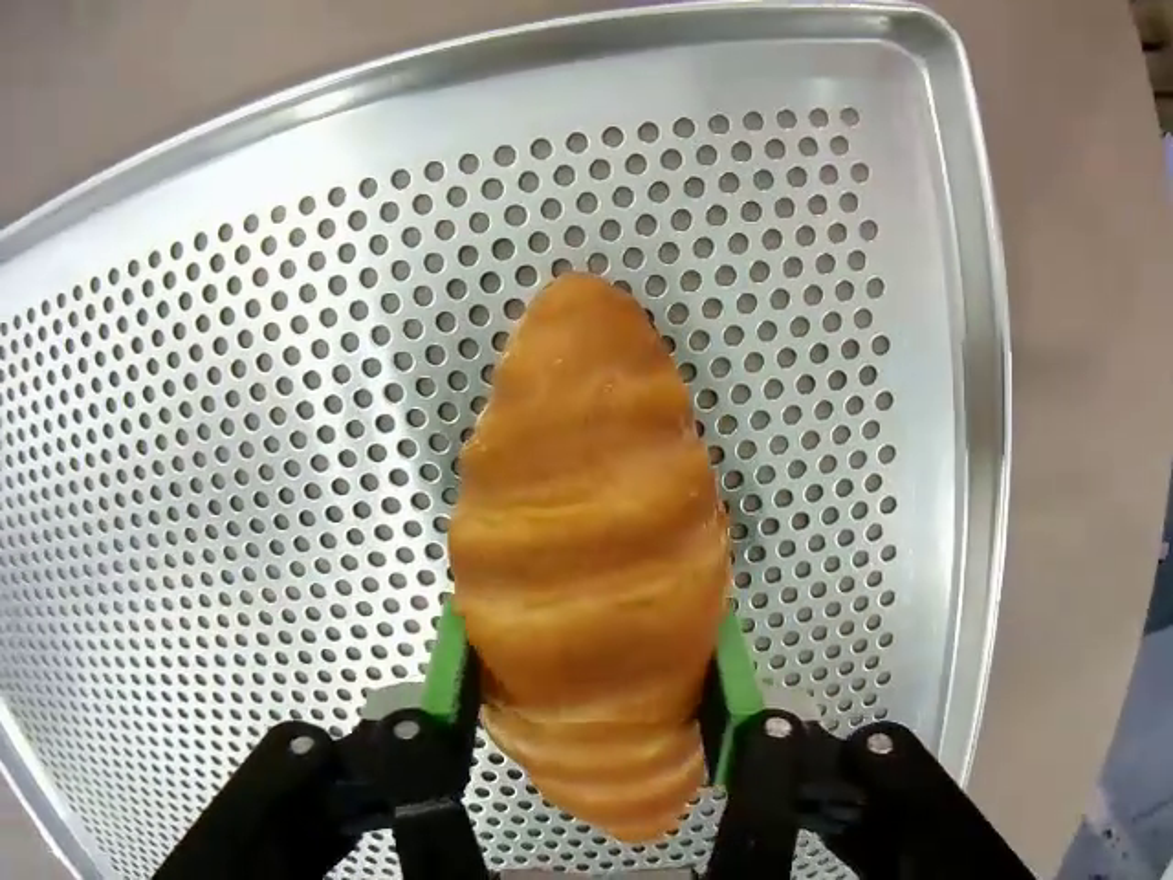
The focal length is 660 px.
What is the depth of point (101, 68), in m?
0.13
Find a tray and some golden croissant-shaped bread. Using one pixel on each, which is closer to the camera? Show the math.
Tray: at (253, 325), depth ≈ 14.9 cm
Golden croissant-shaped bread: at (589, 541), depth ≈ 11.5 cm
Comparison: 11.5 < 14.9
Answer: golden croissant-shaped bread
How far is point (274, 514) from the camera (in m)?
0.16
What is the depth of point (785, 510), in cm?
16.1
